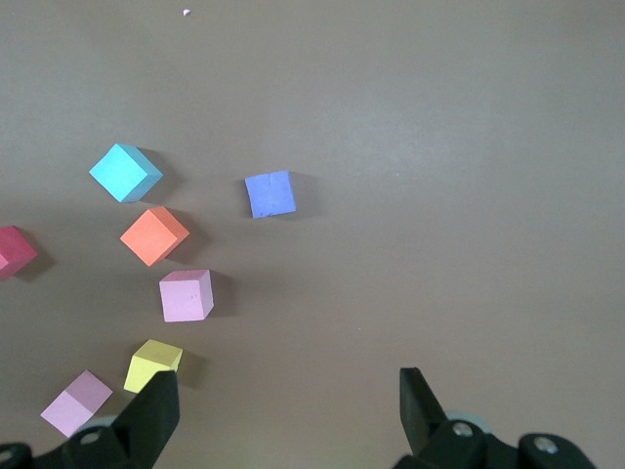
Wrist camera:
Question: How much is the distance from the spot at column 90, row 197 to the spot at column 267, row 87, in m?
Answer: About 0.329 m, straight-line.

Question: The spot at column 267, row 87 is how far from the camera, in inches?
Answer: That's 22.3 in.

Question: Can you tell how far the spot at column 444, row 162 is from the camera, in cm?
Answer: 58.3 cm or so.

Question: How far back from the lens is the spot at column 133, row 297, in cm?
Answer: 61.9 cm, roughly.

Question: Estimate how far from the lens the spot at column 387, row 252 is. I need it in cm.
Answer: Roughly 60.4 cm.

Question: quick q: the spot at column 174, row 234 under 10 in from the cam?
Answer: No

